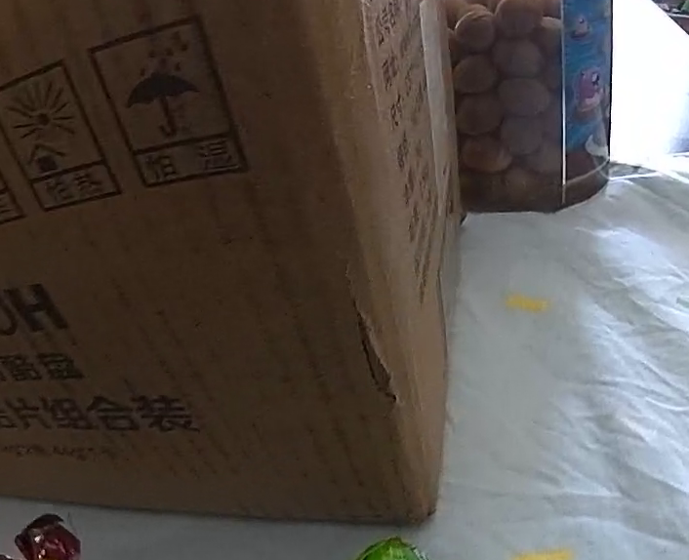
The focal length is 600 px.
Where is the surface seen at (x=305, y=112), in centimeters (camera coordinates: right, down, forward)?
(-0.5, -2.2, 7.6)

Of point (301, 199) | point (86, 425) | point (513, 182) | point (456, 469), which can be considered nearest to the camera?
point (301, 199)

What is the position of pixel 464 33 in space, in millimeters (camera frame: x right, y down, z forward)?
(42, -97, 216)

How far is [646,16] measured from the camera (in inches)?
20.61

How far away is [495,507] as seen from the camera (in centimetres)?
14.6

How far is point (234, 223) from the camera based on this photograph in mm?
88

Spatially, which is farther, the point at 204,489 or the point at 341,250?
the point at 204,489

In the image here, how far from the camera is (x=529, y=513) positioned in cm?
14.2

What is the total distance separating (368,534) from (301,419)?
5.1 cm

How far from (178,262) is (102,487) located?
0.330ft

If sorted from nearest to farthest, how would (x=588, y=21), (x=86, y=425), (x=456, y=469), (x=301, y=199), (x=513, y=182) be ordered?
1. (x=301, y=199)
2. (x=86, y=425)
3. (x=456, y=469)
4. (x=588, y=21)
5. (x=513, y=182)

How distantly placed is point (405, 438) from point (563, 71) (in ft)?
0.55

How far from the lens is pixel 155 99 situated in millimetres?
76

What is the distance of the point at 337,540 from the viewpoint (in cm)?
14.9

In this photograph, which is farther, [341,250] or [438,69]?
[438,69]

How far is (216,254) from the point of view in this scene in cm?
9.3

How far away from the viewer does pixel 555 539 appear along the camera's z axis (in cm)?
13.5

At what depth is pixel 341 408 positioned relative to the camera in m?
0.11

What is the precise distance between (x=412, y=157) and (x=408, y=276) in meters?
0.03

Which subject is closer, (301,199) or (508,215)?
(301,199)

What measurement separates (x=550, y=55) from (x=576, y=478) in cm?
15.8

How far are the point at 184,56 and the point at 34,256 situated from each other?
0.05 meters

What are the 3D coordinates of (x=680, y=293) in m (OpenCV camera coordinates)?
(0.120, 0.000, 0.194)
